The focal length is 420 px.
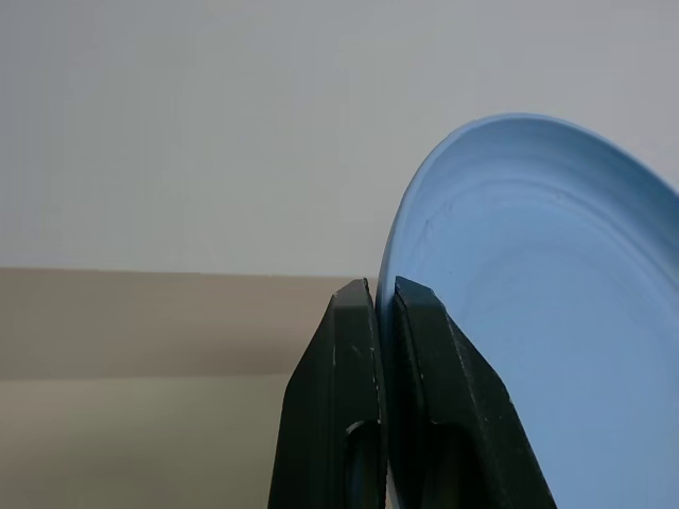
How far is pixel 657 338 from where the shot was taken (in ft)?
0.562

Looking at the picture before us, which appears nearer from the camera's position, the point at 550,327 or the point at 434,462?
the point at 434,462

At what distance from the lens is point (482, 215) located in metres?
0.146

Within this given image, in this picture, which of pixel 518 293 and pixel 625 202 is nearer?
pixel 518 293

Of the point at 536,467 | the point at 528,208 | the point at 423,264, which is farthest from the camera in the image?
the point at 528,208

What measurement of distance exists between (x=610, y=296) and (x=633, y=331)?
17mm

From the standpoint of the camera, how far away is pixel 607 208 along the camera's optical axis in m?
0.181

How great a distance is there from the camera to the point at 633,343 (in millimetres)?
163

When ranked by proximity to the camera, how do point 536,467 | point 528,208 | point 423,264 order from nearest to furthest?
point 536,467 < point 423,264 < point 528,208

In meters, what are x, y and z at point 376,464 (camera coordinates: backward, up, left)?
(-0.061, -0.031, -0.006)

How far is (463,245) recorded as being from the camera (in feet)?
0.449

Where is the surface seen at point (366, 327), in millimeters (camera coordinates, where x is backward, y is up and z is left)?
(-74, -13, -5)

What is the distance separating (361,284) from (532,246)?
0.095 meters

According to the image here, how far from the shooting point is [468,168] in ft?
0.470

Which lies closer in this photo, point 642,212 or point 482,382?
point 482,382

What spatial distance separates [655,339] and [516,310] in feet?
0.262

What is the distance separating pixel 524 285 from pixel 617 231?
73mm

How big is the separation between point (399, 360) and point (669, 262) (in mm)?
176

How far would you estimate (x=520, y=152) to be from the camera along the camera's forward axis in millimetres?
158

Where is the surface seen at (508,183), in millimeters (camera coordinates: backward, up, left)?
(-157, 27, -64)

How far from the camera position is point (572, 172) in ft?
0.564

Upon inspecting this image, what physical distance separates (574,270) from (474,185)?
0.056m

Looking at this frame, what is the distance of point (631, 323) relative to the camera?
16.7 centimetres
